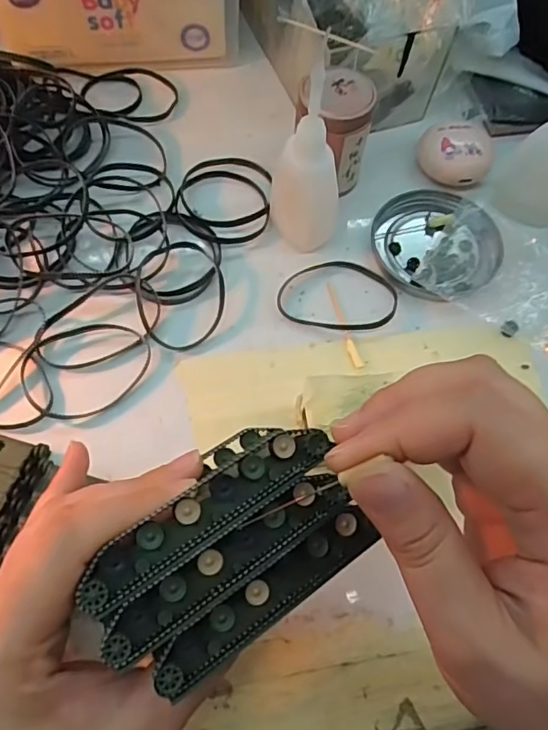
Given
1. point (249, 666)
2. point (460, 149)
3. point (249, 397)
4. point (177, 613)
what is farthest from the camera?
point (460, 149)

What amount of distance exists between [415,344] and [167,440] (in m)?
0.150

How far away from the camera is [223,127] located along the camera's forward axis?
391mm

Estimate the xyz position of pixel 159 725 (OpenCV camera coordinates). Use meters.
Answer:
(-0.036, 0.113, 0.173)

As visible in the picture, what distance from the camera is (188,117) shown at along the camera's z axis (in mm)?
394

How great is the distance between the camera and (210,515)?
0.582 feet

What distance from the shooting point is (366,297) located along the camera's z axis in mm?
331

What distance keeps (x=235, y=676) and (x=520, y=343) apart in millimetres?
230

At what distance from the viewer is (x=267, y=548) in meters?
0.182

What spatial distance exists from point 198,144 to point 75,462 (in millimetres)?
246

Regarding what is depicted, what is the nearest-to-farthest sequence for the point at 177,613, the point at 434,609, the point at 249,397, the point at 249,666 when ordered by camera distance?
1. the point at 434,609
2. the point at 177,613
3. the point at 249,666
4. the point at 249,397

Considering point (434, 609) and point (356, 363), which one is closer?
point (434, 609)

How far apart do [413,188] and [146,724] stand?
321 mm

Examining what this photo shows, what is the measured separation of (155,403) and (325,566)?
5.76 inches

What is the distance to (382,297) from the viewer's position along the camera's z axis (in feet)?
1.085

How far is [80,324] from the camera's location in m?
0.318

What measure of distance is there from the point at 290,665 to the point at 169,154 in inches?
12.47

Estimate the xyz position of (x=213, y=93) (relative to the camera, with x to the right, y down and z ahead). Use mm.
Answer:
(-44, -197, 403)

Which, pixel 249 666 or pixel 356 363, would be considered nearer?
pixel 249 666

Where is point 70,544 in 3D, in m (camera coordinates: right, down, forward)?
(-0.059, 0.052, 0.161)

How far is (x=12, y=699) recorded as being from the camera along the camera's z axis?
15.7 cm

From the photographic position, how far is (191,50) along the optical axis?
0.405 meters

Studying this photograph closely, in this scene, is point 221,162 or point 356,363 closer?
point 356,363
